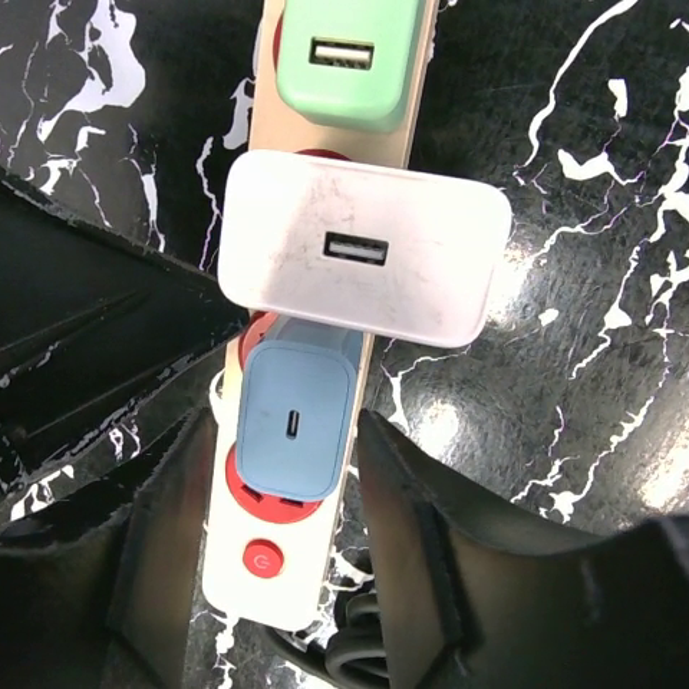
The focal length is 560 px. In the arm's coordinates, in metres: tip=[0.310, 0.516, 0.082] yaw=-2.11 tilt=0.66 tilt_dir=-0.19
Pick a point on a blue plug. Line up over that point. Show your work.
Blue plug: pixel (290, 409)
Where the gripper would land: (281, 423)
Gap right in the image ~ 0.004 m
Gap up in the image ~ 0.008 m
Image right, in the arm's axes = (cos(yaw), sin(yaw)) = (cos(-2.11), sin(-2.11)) = (-0.513, -0.858)
Image up, in the arm's axes = (-sin(yaw), cos(yaw)) = (0.858, -0.513)
Move = gap right * image right + gap up * image up = 0.004 * (-0.513, -0.858) + 0.008 * (0.858, -0.513) = (0.005, -0.008) m
New position = tip + move = (0.310, 0.516) + (0.005, -0.008) = (0.315, 0.508) m
Distance to move = sqrt(0.005**2 + (-0.008)**2) = 0.009 m
Already lined up (within 0.02 m)? 0.009 < 0.02, so yes
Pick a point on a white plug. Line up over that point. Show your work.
White plug: pixel (362, 251)
Where the gripper would land: (281, 423)
Gap right in the image ~ 0.023 m
Gap up in the image ~ 0.047 m
Image right, in the arm's axes = (cos(yaw), sin(yaw)) = (cos(-2.11), sin(-2.11)) = (-0.513, -0.858)
Image up, in the arm's axes = (-sin(yaw), cos(yaw)) = (0.858, -0.513)
Move = gap right * image right + gap up * image up = 0.023 * (-0.513, -0.858) + 0.047 * (0.858, -0.513) = (0.029, -0.044) m
New position = tip + move = (0.310, 0.516) + (0.029, -0.044) = (0.339, 0.472) m
Distance to move = sqrt(0.029**2 + (-0.044)**2) = 0.053 m
Already lined up (within 0.02 m)? 0.053 >= 0.02, so no
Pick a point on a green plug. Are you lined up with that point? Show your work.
Green plug: pixel (340, 59)
Where the gripper would land: (281, 423)
Gap right in the image ~ 0.016 m
Gap up in the image ~ 0.084 m
Image right, in the arm's axes = (cos(yaw), sin(yaw)) = (cos(-2.11), sin(-2.11)) = (-0.513, -0.858)
Image up, in the arm's axes = (-sin(yaw), cos(yaw)) = (0.858, -0.513)
Move = gap right * image right + gap up * image up = 0.016 * (-0.513, -0.858) + 0.084 * (0.858, -0.513) = (0.064, -0.057) m
New position = tip + move = (0.310, 0.516) + (0.064, -0.057) = (0.374, 0.459) m
Distance to move = sqrt(0.064**2 + (-0.057)**2) = 0.086 m
Lined up (within 0.02 m)? 0.086 >= 0.02, so no
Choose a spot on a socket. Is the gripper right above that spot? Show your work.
Socket: pixel (297, 570)
Where the gripper would land: (281, 423)
Gap right in the image ~ -0.006 m (measured parallel to the ground, though from here the point appears right of the landing spot)
Gap up in the image ~ -0.074 m
Image right, in the arm's axes = (cos(yaw), sin(yaw)) = (cos(-2.11), sin(-2.11)) = (-0.513, -0.858)
Image up, in the arm's axes = (-sin(yaw), cos(yaw)) = (0.858, -0.513)
Move = gap right * image right + gap up * image up = -0.006 * (-0.513, -0.858) + (-0.074) * (0.858, -0.513) = (-0.060, 0.043) m
New position = tip + move = (0.310, 0.516) + (-0.060, 0.043) = (0.250, 0.559) m
Distance to move = sqrt((-0.060)**2 + 0.043**2) = 0.074 m
Lined up (within 0.02 m)? 0.074 >= 0.02, so no
